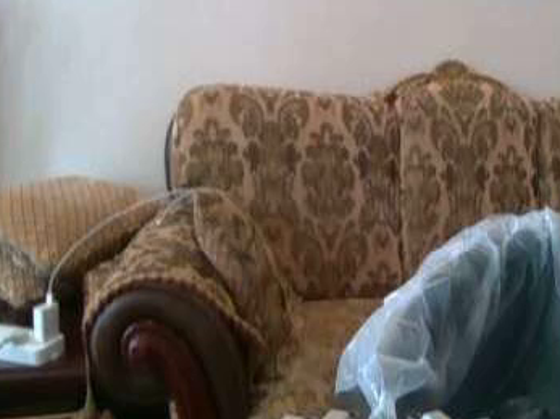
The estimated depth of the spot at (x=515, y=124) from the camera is 1.83 m.
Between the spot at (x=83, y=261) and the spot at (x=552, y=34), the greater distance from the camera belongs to the spot at (x=552, y=34).
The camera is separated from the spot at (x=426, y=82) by 1.90 m.
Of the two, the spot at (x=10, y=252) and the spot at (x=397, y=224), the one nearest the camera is the spot at (x=10, y=252).
